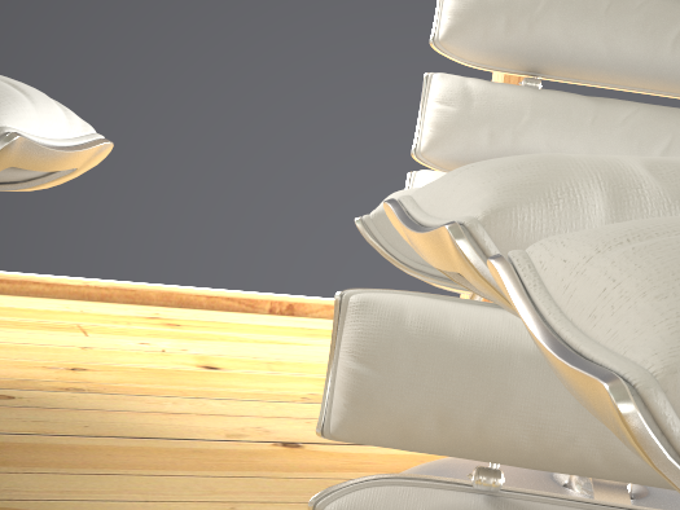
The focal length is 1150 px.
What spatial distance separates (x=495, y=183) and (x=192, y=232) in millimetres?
2097

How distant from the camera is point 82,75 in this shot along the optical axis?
2416 mm

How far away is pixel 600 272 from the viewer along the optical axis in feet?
1.11

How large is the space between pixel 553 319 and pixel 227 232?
223cm

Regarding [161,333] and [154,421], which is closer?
[154,421]

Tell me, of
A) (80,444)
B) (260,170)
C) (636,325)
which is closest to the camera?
(636,325)

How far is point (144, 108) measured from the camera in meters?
2.46

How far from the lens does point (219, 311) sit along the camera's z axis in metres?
2.53

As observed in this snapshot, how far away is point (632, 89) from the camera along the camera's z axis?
1.54 meters

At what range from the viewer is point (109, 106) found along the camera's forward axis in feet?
8.01

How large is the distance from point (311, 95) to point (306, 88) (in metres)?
0.02

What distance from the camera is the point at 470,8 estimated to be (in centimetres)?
151

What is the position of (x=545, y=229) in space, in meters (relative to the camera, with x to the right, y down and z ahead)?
(0.08, -0.01, 0.45)

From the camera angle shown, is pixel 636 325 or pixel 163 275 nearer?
pixel 636 325

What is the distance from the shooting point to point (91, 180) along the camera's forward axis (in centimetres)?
245

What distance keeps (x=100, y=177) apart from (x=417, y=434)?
5.53 ft

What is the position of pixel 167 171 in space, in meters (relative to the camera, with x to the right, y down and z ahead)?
(-0.36, -0.18, 2.49)

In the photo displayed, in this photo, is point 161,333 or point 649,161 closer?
point 649,161

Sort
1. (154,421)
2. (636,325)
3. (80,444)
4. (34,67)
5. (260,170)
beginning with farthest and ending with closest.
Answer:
(260,170) → (34,67) → (154,421) → (80,444) → (636,325)

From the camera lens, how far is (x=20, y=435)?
145 centimetres

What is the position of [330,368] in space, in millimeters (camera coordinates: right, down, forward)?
(-7, 92, 932)

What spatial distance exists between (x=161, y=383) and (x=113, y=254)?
2.40 ft

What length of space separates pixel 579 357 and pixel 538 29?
124 cm
